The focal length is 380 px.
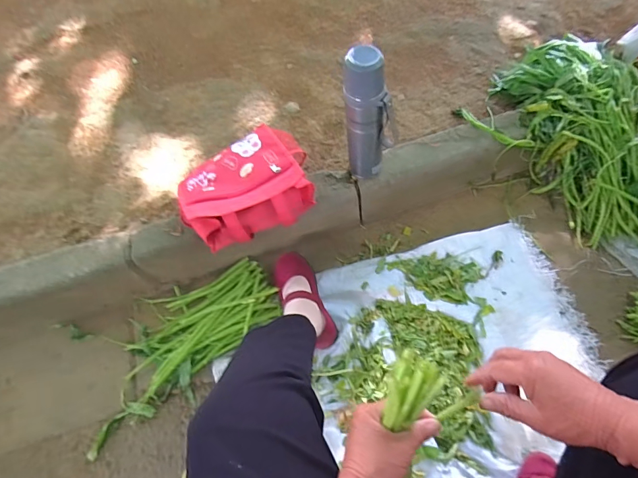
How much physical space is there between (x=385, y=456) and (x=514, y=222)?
0.717 metres

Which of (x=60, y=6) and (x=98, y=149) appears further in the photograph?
(x=60, y=6)

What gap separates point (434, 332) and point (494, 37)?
87.4cm

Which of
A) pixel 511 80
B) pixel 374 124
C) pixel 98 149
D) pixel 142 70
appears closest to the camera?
pixel 374 124

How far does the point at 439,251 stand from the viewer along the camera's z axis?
0.867m

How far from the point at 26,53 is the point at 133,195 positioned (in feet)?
2.313

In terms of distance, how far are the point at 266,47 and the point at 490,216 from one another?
813 millimetres

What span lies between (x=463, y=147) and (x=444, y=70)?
334 mm

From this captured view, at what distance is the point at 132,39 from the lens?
1.226 meters

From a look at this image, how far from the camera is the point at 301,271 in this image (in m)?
0.842

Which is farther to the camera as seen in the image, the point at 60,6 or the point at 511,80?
the point at 60,6

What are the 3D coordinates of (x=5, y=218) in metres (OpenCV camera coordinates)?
(-0.710, -0.048, 0.947)

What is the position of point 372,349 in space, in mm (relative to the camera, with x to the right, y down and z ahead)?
(114, 229, 777)

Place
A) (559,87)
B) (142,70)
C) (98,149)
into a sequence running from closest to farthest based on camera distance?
(559,87) → (98,149) → (142,70)

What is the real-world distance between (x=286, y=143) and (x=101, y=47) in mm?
784

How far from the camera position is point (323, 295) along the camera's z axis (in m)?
0.847

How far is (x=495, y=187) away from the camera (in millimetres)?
934

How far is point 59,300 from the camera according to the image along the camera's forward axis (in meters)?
0.865

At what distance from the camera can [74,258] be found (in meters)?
0.839

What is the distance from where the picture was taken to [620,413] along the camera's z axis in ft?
0.929

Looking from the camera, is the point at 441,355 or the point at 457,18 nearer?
the point at 441,355

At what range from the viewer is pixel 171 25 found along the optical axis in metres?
1.231

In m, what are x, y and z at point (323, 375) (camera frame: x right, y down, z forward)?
(0.012, 0.281, 0.780)
